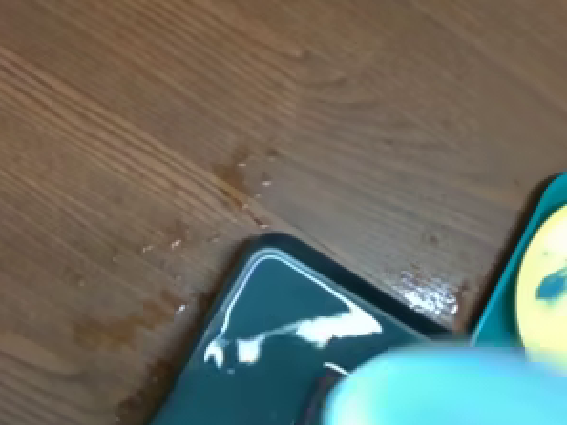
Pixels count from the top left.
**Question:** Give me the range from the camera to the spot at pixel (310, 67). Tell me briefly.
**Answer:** Somewhere near 49.0 centimeters.

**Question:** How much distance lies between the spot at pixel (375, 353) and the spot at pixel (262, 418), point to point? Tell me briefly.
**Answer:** Around 9.4 centimeters, point to point.

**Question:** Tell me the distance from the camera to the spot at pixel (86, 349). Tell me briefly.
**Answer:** Somewhere near 42.9 centimeters.

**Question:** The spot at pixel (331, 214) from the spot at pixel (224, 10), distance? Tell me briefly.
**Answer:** The distance is about 17.3 centimeters.

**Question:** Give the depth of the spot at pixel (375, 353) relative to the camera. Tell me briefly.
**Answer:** It's roughly 44.9 centimeters from the lens.

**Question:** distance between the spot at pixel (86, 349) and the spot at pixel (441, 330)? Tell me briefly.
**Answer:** 25.4 centimeters or so.

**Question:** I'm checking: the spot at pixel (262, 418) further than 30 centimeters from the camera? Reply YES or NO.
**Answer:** YES

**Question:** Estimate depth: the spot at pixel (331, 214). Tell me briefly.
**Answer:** Maybe 47.1 centimeters.

